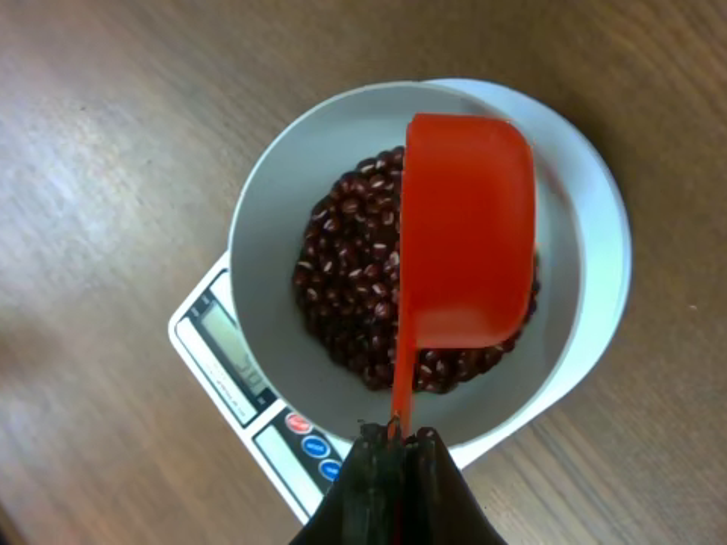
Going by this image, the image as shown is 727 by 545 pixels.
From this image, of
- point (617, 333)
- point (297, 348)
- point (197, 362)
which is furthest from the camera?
point (197, 362)

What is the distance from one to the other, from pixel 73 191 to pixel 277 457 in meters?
0.209

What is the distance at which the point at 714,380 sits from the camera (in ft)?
0.649

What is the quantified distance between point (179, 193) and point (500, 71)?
18.9cm

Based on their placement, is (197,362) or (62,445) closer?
(197,362)

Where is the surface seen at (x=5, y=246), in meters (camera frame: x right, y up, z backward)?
(-0.236, 0.018, -0.345)

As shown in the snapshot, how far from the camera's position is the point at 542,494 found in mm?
226

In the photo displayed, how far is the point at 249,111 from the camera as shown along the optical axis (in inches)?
10.76

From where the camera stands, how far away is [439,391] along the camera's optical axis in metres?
0.188

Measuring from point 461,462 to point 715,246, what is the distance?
14.5cm

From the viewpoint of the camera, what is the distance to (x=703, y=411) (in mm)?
200

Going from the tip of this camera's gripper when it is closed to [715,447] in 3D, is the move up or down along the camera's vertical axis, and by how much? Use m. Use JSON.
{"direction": "down", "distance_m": 0.041}

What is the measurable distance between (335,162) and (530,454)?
162 millimetres

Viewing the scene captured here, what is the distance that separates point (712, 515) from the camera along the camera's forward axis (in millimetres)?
200

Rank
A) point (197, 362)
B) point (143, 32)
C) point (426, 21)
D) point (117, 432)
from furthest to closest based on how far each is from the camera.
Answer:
point (117, 432) → point (143, 32) → point (197, 362) → point (426, 21)

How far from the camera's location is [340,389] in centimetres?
18.6

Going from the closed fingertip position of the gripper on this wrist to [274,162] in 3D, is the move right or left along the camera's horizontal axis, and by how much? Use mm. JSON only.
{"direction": "left", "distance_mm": 41}

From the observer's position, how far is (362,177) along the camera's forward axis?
0.198 metres

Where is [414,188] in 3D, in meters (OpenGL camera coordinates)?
(0.012, 0.019, -0.113)

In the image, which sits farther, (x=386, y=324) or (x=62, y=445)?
(x=62, y=445)

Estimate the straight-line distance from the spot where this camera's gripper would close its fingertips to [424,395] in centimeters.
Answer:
9.8

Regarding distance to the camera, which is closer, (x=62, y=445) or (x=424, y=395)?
(x=424, y=395)

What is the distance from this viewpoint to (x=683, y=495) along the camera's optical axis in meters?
0.204

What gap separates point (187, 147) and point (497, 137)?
0.222 m

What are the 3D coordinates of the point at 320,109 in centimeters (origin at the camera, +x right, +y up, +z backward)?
(-1.5, 5.6, -17.2)

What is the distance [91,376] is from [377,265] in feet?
0.753

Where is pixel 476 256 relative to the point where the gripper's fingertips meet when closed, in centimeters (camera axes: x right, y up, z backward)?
(1.8, 3.8, -1.8)
